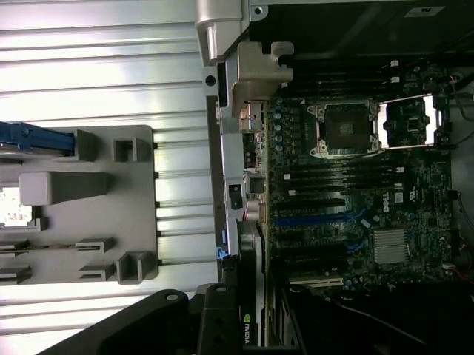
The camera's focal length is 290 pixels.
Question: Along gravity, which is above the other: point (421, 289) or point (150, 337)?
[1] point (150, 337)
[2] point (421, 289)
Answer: [1]

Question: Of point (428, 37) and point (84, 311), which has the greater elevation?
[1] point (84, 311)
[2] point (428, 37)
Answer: [2]

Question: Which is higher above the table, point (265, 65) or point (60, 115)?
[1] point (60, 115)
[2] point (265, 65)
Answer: [2]

